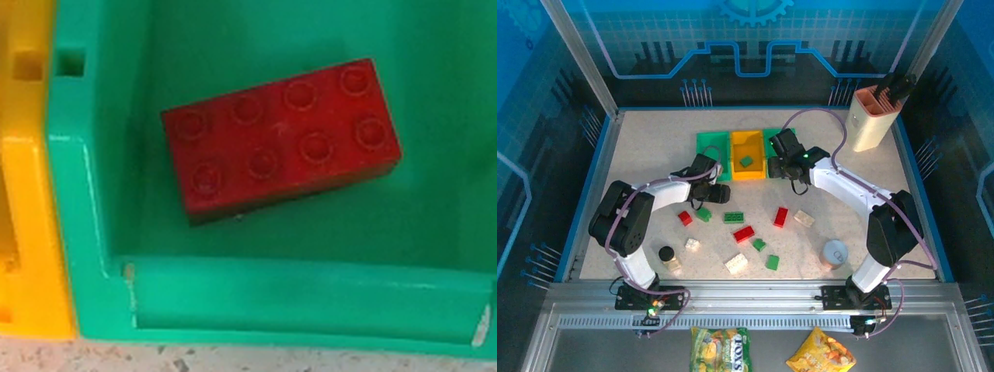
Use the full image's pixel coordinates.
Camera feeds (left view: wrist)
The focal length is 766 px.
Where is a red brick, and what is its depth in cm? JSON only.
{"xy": [283, 139], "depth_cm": 21.8}
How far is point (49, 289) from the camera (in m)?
0.192
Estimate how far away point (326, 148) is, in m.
0.217
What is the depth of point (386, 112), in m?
0.219
